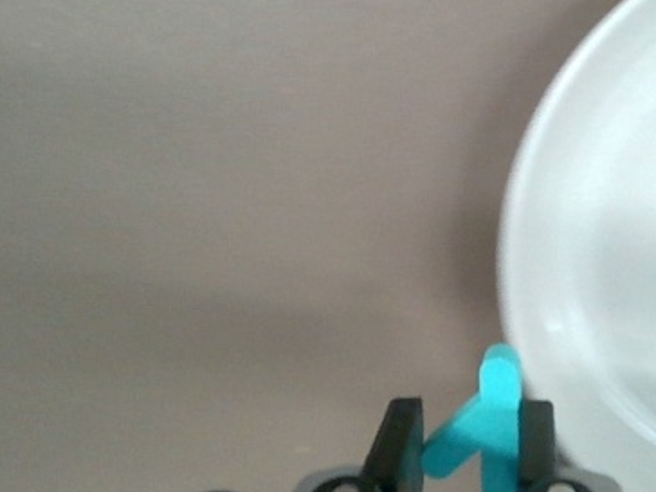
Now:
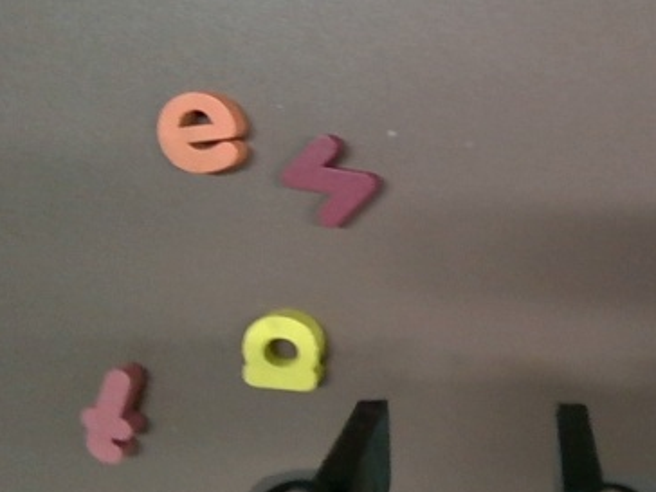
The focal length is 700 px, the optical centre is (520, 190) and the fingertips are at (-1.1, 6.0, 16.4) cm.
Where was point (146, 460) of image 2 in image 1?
out of view
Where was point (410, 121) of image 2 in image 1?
out of view
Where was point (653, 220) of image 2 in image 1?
[227, 152]
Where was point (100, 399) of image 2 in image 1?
out of view
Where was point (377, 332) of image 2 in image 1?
out of view
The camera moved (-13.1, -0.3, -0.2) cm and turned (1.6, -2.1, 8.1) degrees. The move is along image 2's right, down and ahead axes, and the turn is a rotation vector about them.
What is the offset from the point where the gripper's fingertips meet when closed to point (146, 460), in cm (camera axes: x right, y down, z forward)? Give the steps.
Same point in image 1: out of view, so can't triangulate
Depth by eye ≈ 24.2 cm
Right of the camera ≈ -13.1 cm
Down from the camera ≈ 9.5 cm
Offset = (right, down, depth) - fingertips = (-13.1, 9.5, 24.2) - (-1.1, 6.0, 16.4) = (-12.0, 3.5, 7.8) cm
Between the fingers? no
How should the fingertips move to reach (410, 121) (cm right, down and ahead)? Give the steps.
Same point in image 1: out of view, so can't triangulate
Depth by eye ≈ 22.4 cm
Right of the camera = (x - centre x) × depth / focal length = (410 - 520) × 22.4 / 700 = -3.5 cm
Down from the camera = (y - centre y) × depth / focal length = (121 - 190) × 22.4 / 700 = -2.2 cm
Offset = (right, down, depth) - fingertips = (-3.5, -2.2, 22.4) - (-1.1, 6.0, 16.4) = (-2.4, -8.2, 6.0) cm
Between the fingers? no
